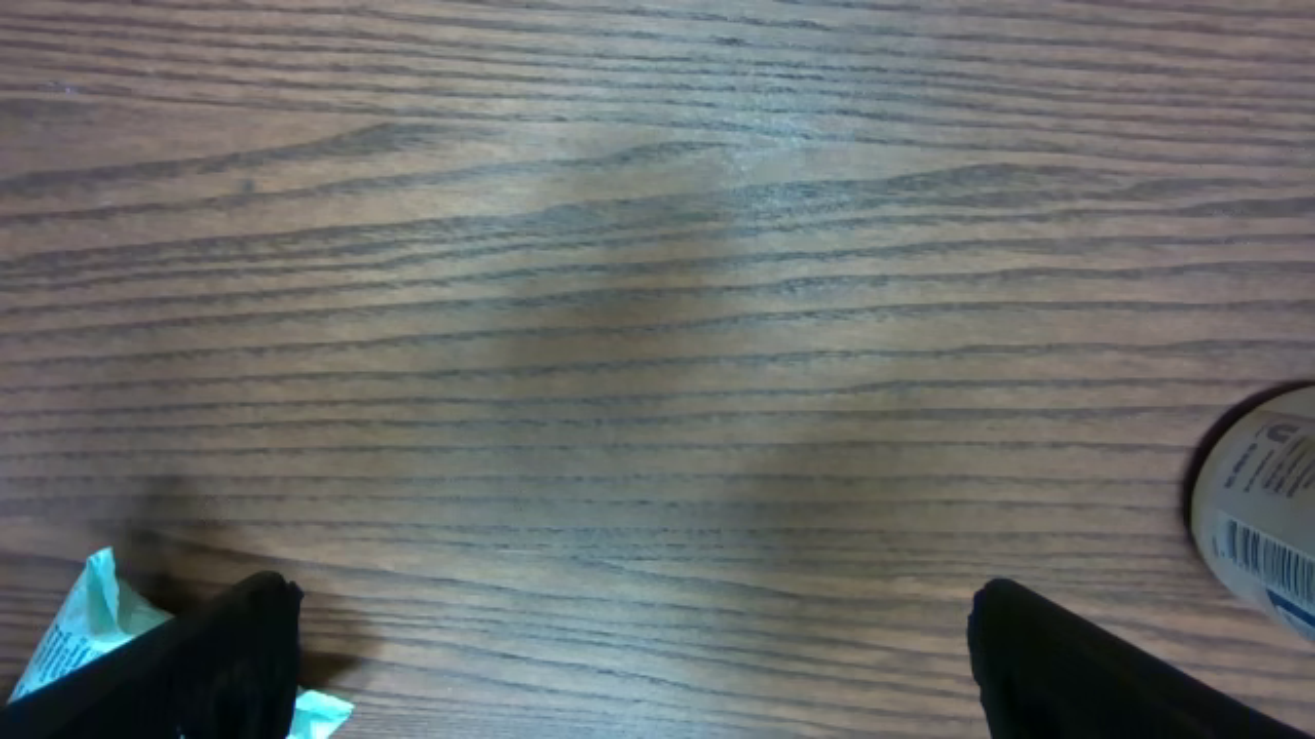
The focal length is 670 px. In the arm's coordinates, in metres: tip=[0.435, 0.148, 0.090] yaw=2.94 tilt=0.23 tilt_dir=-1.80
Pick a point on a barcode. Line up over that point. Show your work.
Barcode: pixel (1254, 551)
Where the gripper would land: (650, 424)
Offset right in the image ~ 0.148 m
Offset up in the image ~ -0.022 m
Image right, in the arm's axes = (cos(yaw), sin(yaw)) = (cos(2.94), sin(2.94)) = (-0.980, 0.200)
Image up, in the arm's axes = (-sin(yaw), cos(yaw)) = (-0.200, -0.980)
Move = offset right * image right + offset up * image up = 0.148 * (-0.980, 0.200) + (-0.022) * (-0.200, -0.980) = (-0.141, 0.051) m
Target = tip + move = (0.435, 0.148) + (-0.141, 0.051) = (0.294, 0.199) m
Length of the move = sqrt((-0.141)**2 + 0.051**2) = 0.150 m
Lined up already (within 0.02 m)? 0.150 >= 0.02, so no
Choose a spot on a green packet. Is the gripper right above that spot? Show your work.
Green packet: pixel (107, 616)
Where the gripper would land: (650, 424)
Offset right in the image ~ -0.142 m
Offset up in the image ~ -0.047 m
Image right, in the arm's axes = (cos(yaw), sin(yaw)) = (cos(2.94), sin(2.94)) = (-0.980, 0.200)
Image up, in the arm's axes = (-sin(yaw), cos(yaw)) = (-0.200, -0.980)
Move = offset right * image right + offset up * image up = -0.142 * (-0.980, 0.200) + (-0.047) * (-0.200, -0.980) = (0.149, 0.018) m
Target = tip + move = (0.435, 0.148) + (0.149, 0.018) = (0.584, 0.166) m
Length of the move = sqrt(0.149**2 + 0.018**2) = 0.150 m
Lined up (within 0.02 m)? 0.150 >= 0.02, so no
